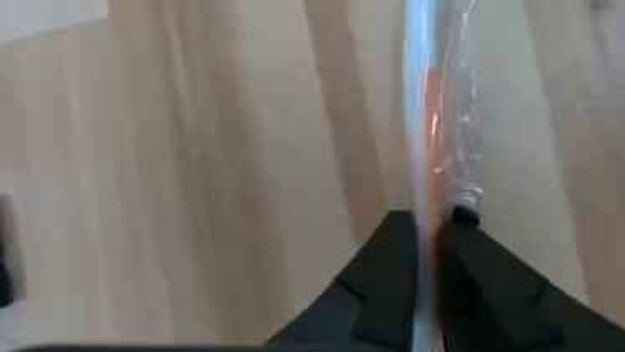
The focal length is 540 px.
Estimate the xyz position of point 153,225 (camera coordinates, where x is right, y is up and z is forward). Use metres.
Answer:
(-0.033, -0.010, 0.118)

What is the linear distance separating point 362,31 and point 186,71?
37 mm

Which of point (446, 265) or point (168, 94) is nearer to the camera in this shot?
point (446, 265)

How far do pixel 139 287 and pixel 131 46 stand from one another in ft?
0.165

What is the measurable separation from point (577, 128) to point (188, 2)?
0.080 m

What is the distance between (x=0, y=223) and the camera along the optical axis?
12.6 cm

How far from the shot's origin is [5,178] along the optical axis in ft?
0.410

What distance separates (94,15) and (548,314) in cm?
10.4

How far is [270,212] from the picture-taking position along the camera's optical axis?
112 millimetres

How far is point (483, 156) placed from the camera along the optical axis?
9.8 cm

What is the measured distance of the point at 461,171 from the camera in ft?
0.326

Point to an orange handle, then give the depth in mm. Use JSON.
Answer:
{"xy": [429, 91], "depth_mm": 99}

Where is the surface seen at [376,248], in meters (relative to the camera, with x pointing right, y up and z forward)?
(0.010, -0.012, 0.087)

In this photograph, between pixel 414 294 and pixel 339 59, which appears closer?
pixel 414 294

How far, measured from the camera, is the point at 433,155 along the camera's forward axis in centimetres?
10.0

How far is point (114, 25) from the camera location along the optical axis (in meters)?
0.116

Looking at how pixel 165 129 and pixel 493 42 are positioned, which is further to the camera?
pixel 165 129

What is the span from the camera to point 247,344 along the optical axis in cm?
11.6
